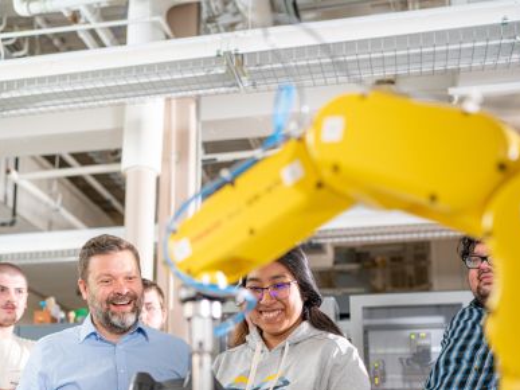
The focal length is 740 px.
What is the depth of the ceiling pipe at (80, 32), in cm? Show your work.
Edges: (69, 10), (94, 48)
Actual size ≈ 28.9 cm
Size in the image = √((94 - 69)² + (48 - 10)²) = 45 px
Depth = focal length × actual size / size in the image = 740 × 28.9 / 45 = 475.2 cm
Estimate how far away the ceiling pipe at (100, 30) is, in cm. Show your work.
Edges: (84, 5), (114, 45)
Actual size ≈ 30.1 cm
Size in the image = √((114 - 84)² + (45 - 5)²) = 50 px
Depth = focal length × actual size / size in the image = 740 × 30.1 / 50 = 445.5 cm
